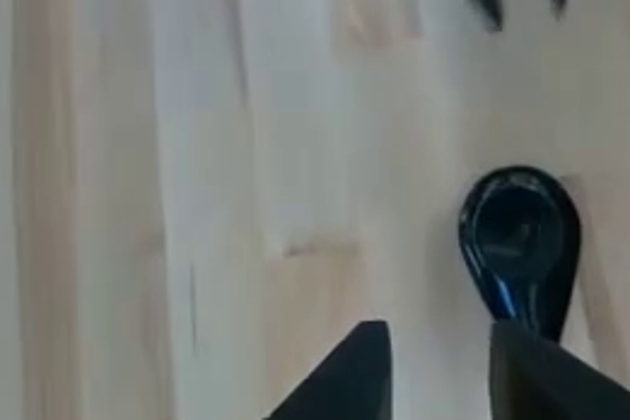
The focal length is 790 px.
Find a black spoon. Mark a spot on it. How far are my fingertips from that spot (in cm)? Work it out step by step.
Where the fingertips would meet: at (458, 361), depth ≈ 10.9 cm
Black spoon: at (520, 247), depth ≈ 32.2 cm
Forward = object depth - fingertip depth = 32.2 - 10.9 = 21.3 cm
Right of the fingertips ≈ 4.6 cm
Down from the fingertips ≈ -1.1 cm
Distance = sqrt(forward^2 + right^2 + down^2) = sqrt(21.3^2 + 4.6^2 + (-1.1)^2) = 21.8 cm
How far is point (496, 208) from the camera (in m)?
0.328
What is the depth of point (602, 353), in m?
0.313
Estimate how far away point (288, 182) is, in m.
0.358
